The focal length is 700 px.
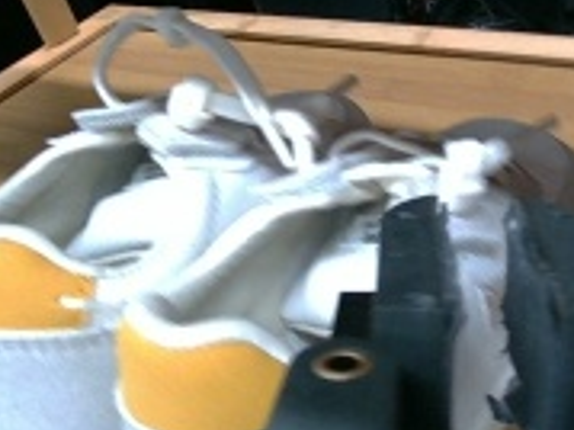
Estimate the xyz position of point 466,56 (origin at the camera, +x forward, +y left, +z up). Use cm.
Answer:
(31.1, -8.3, 7.3)

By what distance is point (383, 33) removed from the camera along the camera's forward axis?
33.9cm

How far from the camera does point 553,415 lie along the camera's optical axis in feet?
0.251

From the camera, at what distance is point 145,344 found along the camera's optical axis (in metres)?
0.093

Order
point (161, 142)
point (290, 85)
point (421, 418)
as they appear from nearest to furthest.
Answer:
point (421, 418)
point (161, 142)
point (290, 85)

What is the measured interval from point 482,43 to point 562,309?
26.2 centimetres

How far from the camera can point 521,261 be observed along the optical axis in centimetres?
9.1

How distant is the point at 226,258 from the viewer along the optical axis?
0.126m

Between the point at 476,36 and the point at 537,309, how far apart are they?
262 millimetres

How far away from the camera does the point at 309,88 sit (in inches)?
12.63

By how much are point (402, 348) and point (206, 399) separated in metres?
0.028

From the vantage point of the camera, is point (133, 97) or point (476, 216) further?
point (133, 97)

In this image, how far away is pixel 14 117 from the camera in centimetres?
35.3

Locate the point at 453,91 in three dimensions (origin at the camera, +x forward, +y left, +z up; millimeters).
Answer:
(291, -72, 53)

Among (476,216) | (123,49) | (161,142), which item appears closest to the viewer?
(476,216)

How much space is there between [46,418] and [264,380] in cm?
6.2

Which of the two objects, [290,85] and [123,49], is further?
[123,49]

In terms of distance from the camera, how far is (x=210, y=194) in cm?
16.8

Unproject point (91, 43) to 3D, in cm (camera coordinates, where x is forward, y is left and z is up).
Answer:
(40.7, 10.5, 9.5)

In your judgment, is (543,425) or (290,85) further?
(290,85)

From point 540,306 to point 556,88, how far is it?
22.2cm

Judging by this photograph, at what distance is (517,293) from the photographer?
91mm
